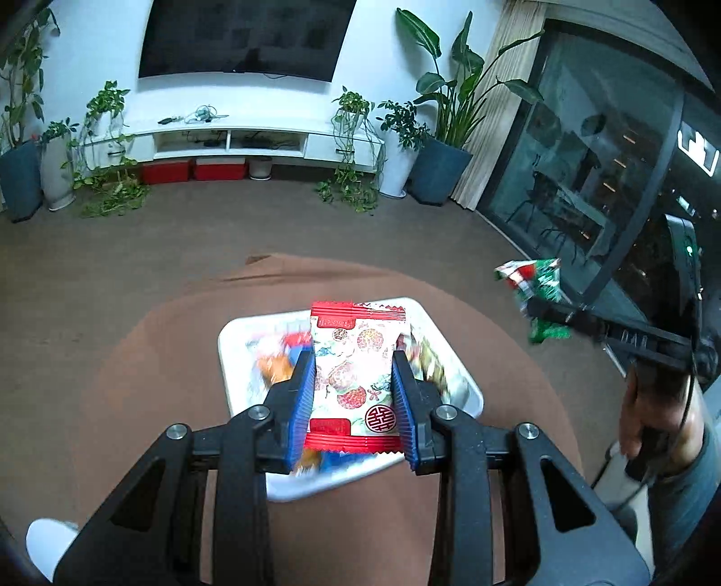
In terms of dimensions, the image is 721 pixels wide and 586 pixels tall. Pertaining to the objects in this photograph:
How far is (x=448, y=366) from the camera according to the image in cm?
32.3

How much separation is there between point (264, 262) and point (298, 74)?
5.868ft

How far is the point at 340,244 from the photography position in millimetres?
1480

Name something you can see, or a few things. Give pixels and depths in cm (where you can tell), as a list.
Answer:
- round brown table (149, 356): 28.8 cm
- glass wall (586, 189)
- white tray (228, 347): 30.0 cm
- green packet (539, 280)
- red-and-white snack packet (356, 374): 11.6 cm
- white TV bench (235, 135): 154.5 cm

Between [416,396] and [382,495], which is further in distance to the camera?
[382,495]

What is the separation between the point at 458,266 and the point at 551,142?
193.7cm

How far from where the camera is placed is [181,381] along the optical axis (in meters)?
0.283

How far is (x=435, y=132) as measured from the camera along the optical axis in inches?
77.84

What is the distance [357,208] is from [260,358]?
1.646 m

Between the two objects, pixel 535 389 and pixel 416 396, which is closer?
pixel 416 396

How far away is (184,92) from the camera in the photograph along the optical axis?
1252 millimetres

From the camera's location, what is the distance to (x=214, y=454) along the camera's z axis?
0.202 feet

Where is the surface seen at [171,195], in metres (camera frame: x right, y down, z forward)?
(-1.157, -0.610, 1.425)

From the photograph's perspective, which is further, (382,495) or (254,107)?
(254,107)

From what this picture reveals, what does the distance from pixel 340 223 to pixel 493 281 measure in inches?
41.30

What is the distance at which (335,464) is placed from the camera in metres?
0.243

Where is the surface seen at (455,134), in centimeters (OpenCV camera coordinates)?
(81.7, -124.5, 185.7)

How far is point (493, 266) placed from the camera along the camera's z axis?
183.0 centimetres
